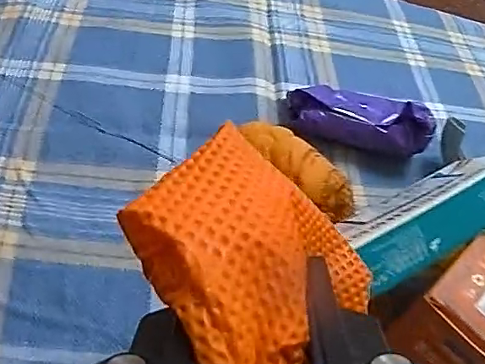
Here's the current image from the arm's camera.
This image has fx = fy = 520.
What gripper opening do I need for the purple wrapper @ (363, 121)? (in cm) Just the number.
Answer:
2.7
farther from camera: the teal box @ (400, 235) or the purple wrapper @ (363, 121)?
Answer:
purple wrapper
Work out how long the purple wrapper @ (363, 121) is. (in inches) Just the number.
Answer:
2.9
